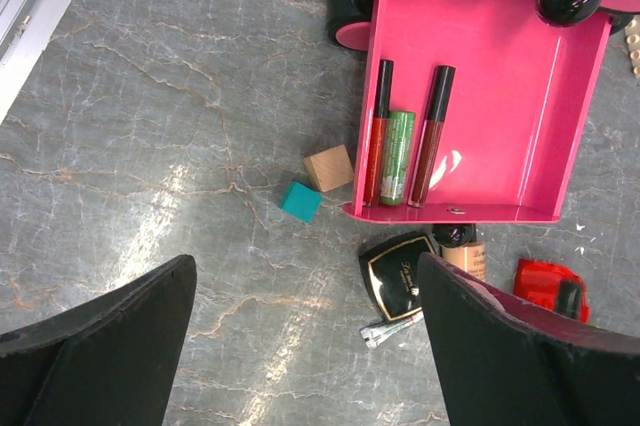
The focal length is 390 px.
Of the two candidates, the green tube and the black cap at [444, 71], the one nearest the TCP is the green tube.
The Euclidean distance from the gripper fingertips to the pink tray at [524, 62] is twenty-five centimetres.
